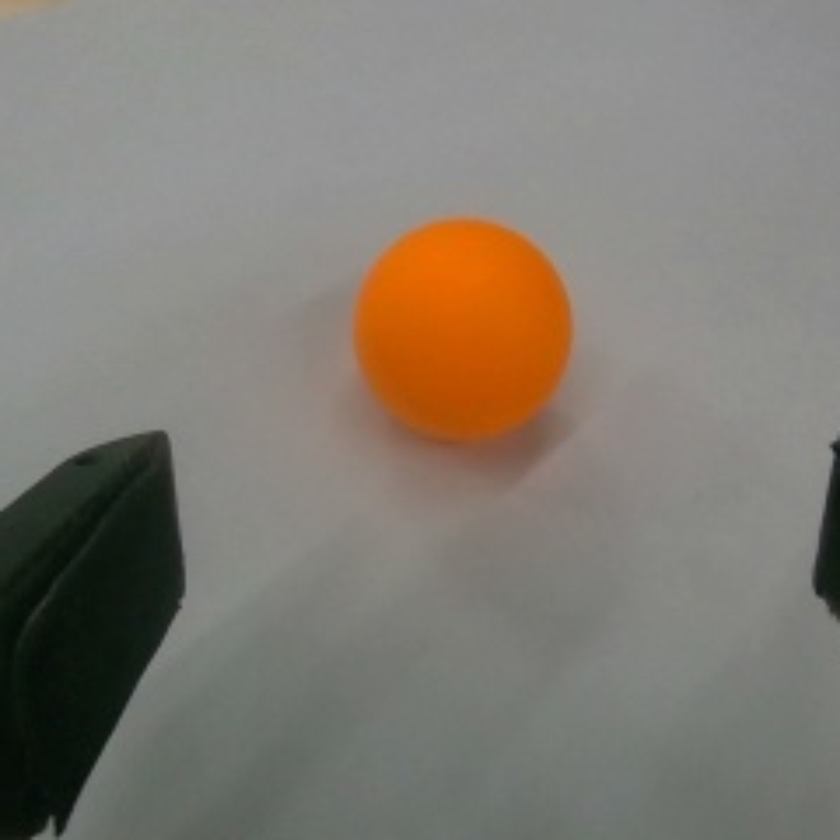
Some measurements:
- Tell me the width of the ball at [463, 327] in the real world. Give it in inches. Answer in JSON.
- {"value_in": 1.5}
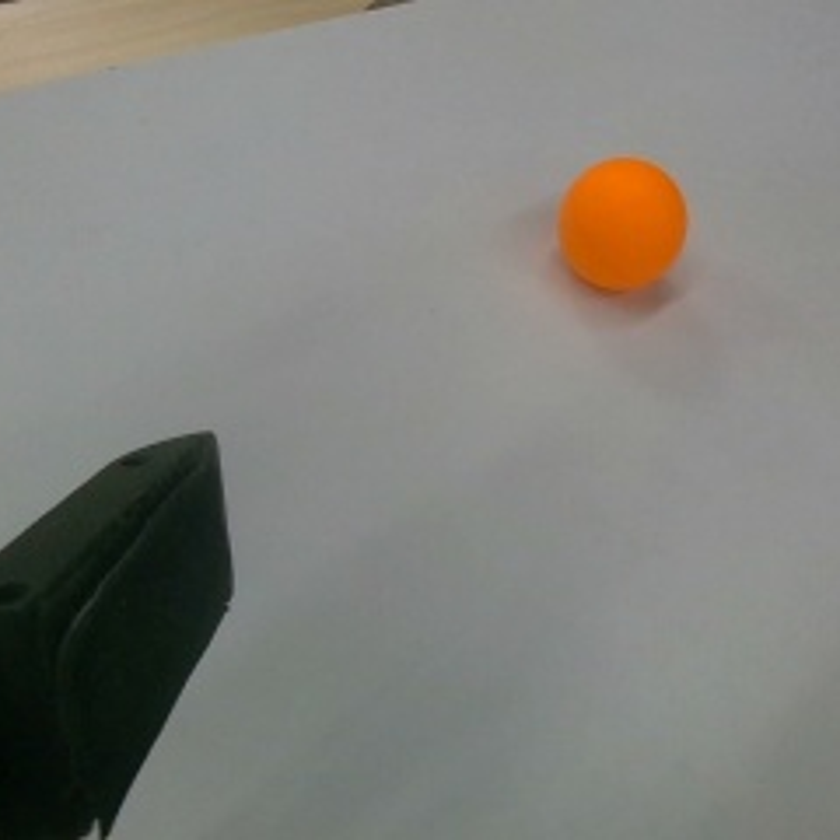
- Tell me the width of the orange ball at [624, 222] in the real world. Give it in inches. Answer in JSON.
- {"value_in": 1.5}
